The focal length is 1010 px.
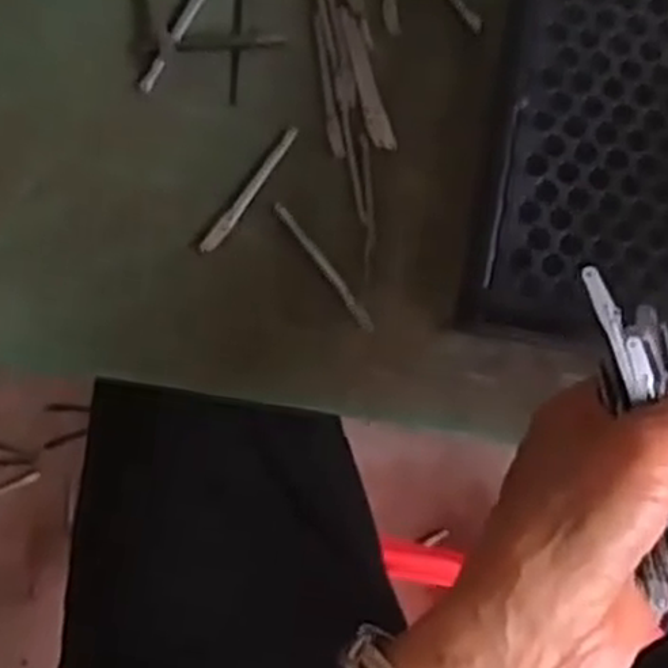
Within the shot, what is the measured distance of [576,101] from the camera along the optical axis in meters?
0.377

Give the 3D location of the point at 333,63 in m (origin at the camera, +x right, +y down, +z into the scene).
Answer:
(-0.001, -0.120, 0.448)

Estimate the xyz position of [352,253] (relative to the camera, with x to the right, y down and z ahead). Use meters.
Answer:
(0.008, -0.035, 0.436)

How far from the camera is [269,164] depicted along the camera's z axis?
443 millimetres

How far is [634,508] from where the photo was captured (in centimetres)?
28.6

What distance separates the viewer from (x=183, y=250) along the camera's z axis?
436mm

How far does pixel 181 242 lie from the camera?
43.7 centimetres

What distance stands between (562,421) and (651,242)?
0.086 metres

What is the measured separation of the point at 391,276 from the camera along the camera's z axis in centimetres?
43.6

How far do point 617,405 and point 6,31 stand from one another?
1.028 ft

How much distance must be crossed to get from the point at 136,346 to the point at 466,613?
8.02 inches

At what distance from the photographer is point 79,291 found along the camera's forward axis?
0.431 m

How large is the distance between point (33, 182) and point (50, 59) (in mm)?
57

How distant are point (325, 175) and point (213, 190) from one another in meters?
0.049

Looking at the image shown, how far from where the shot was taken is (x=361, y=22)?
450mm

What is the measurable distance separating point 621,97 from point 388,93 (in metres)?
0.108

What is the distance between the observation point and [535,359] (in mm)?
435

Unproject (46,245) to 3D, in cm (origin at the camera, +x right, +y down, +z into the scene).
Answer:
(-12.5, -3.9, 43.6)
